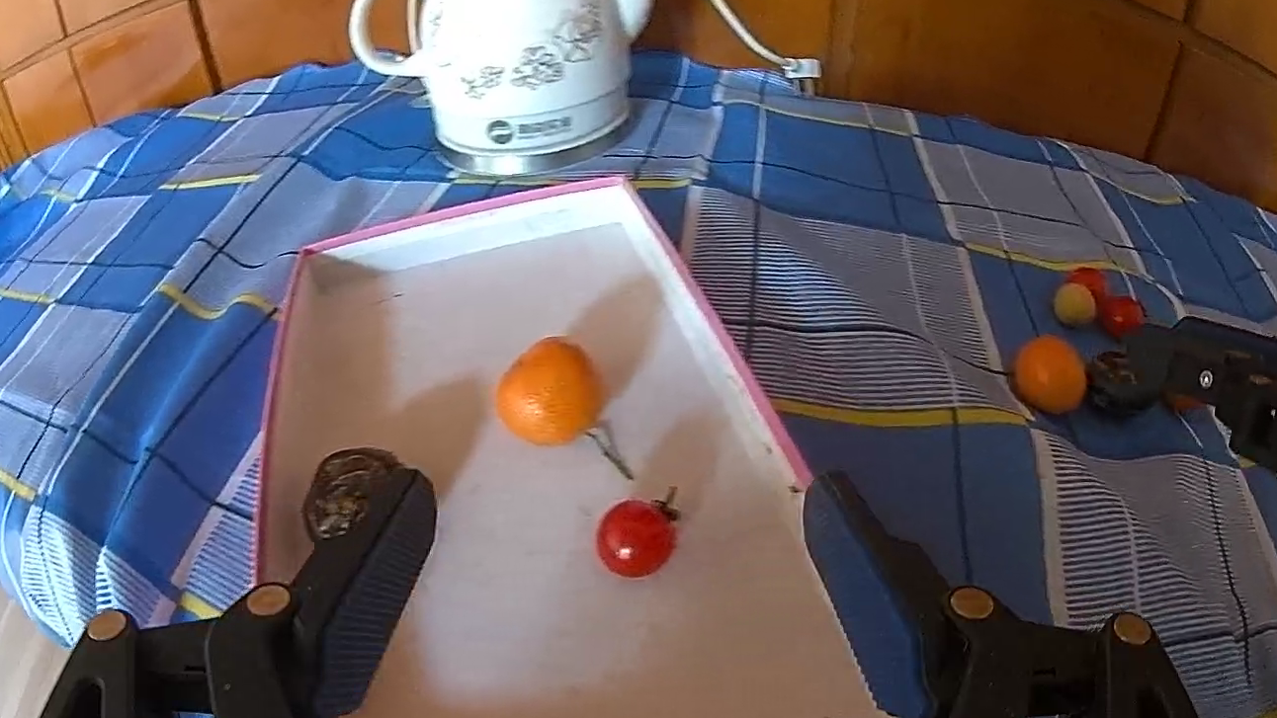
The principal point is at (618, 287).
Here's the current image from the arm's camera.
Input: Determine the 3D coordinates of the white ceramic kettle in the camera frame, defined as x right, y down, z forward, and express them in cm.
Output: (-5.6, -17.9, 34.2)
